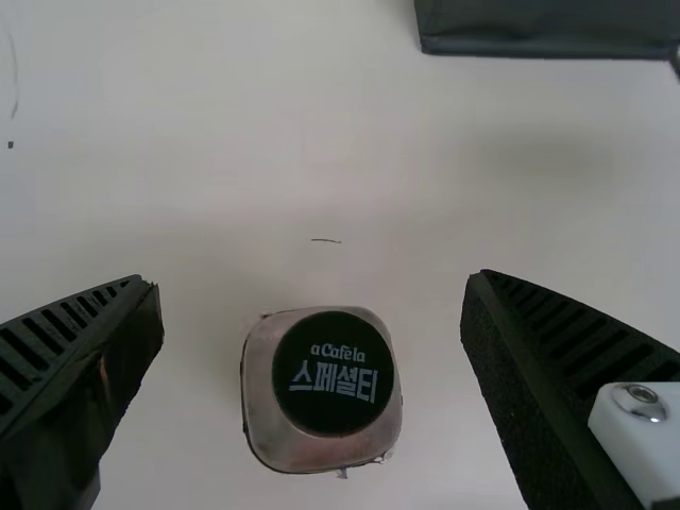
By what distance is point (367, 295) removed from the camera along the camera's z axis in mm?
310

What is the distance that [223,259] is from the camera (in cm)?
30.7

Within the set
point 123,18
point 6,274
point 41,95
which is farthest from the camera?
point 123,18

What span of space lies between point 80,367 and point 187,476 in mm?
215

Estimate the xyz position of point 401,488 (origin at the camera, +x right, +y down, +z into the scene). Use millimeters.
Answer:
(39, 154, 265)

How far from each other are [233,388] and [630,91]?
1.567 ft

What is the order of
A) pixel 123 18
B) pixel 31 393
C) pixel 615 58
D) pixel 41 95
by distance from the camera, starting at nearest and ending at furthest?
pixel 31 393, pixel 41 95, pixel 123 18, pixel 615 58

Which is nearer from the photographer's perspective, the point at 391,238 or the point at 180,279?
the point at 180,279

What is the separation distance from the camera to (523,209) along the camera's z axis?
356 mm

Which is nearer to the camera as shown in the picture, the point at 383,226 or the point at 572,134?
the point at 383,226

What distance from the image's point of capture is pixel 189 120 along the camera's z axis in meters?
0.348

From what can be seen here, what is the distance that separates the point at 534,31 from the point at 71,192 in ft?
1.464

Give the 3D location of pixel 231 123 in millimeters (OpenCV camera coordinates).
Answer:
(-93, -106, 352)

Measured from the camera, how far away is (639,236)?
0.360 meters

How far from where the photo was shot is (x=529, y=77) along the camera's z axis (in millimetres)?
417

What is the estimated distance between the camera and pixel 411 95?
38.9 cm

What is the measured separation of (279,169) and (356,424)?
0.255m

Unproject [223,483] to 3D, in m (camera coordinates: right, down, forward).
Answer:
(-0.072, 0.145, 0.254)

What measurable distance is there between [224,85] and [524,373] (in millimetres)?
360

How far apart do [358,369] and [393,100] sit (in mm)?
313

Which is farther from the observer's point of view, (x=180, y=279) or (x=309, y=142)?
(x=309, y=142)

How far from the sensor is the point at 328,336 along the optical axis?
13.0 cm

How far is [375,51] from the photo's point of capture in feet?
1.325
